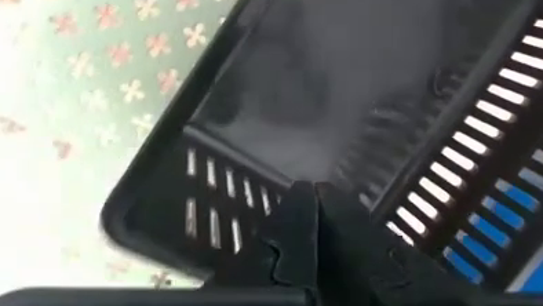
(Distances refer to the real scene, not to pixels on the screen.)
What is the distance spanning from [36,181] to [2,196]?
2.2cm

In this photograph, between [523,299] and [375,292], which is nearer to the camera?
[523,299]

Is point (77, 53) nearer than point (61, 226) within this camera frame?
Yes

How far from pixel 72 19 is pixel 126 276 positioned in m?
0.181

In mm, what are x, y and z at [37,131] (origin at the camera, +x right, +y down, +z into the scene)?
(-144, -13, 275)

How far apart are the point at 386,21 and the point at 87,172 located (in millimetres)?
221

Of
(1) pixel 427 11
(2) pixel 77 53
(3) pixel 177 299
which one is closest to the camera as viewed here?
(3) pixel 177 299

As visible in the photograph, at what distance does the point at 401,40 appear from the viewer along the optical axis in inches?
11.71

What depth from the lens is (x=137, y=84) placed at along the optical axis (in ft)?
0.918

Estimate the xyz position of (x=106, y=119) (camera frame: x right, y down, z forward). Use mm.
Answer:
(-104, -22, 283)

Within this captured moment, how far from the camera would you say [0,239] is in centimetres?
29.3

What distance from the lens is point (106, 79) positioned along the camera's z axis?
0.274 m

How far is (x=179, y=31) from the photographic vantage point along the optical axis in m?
0.274

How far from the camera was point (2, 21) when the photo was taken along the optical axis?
24.6 cm

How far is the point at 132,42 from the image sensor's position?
269 mm

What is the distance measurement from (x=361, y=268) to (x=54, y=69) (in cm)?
25.2

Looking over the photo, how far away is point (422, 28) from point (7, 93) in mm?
266

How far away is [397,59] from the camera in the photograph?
0.301m

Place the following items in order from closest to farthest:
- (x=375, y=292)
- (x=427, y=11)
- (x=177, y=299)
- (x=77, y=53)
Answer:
(x=177, y=299)
(x=375, y=292)
(x=77, y=53)
(x=427, y=11)

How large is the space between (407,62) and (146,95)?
0.578ft

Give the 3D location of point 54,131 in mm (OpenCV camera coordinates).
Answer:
(-135, -14, 277)

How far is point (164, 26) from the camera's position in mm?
271
